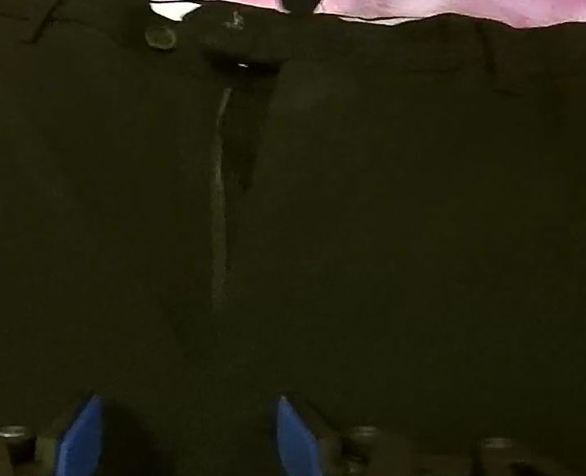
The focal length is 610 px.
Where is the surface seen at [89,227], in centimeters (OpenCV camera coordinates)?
(-6.5, -0.4, 18.9)

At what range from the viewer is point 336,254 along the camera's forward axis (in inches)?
7.26

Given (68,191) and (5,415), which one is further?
(68,191)

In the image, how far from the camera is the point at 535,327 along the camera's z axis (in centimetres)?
17.1

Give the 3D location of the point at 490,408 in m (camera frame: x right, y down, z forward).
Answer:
(0.056, 0.046, 0.158)

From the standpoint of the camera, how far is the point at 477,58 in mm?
229

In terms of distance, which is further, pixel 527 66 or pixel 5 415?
pixel 527 66

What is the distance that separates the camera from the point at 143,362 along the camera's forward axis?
16.6 cm

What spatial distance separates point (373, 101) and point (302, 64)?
0.03 meters

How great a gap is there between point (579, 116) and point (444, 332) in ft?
0.35

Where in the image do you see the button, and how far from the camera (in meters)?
[160, 38], 0.247 meters

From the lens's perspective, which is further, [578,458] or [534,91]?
[534,91]

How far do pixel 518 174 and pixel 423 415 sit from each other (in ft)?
0.29

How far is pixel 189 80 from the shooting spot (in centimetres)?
23.0

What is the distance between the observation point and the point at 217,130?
0.21m

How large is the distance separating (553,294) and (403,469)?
0.11 metres

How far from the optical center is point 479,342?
169mm

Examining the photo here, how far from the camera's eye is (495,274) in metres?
0.18
